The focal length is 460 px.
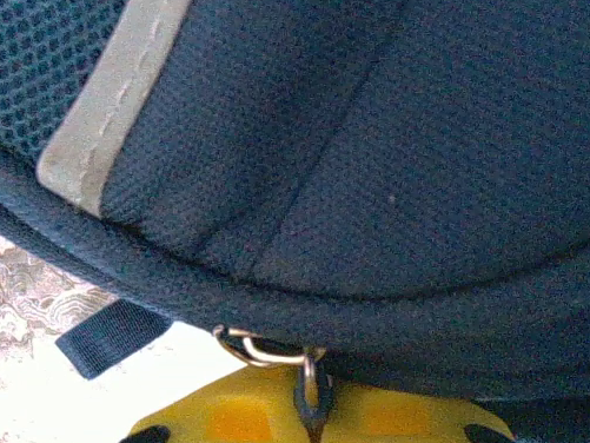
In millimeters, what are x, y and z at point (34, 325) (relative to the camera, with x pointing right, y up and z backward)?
(-150, -60, -272)

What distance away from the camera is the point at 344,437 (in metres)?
0.063

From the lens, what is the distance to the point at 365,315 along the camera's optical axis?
64 mm

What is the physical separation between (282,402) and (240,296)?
19 millimetres

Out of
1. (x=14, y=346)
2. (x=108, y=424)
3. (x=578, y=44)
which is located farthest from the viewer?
(x=14, y=346)

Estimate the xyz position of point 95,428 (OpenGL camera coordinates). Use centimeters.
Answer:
(-10.6, -11.0, -25.3)

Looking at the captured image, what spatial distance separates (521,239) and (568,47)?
0.086 ft

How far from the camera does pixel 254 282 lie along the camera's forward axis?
0.069 metres

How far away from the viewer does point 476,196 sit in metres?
0.062

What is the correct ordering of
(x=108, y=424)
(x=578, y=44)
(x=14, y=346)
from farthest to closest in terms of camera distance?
1. (x=14, y=346)
2. (x=108, y=424)
3. (x=578, y=44)

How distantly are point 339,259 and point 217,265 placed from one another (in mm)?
19

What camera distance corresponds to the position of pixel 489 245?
0.062m

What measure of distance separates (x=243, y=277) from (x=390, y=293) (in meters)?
0.022

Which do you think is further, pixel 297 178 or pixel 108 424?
pixel 108 424

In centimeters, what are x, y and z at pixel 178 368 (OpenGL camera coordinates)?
(-5.2, -6.5, -21.0)

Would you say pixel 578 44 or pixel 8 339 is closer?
pixel 578 44

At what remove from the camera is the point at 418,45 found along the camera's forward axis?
0.205ft

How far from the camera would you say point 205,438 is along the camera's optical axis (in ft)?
0.212

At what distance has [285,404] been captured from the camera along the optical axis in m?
0.072

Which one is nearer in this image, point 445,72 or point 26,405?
point 445,72

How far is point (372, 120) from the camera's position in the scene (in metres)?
0.065

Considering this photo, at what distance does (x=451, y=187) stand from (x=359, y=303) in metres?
0.021
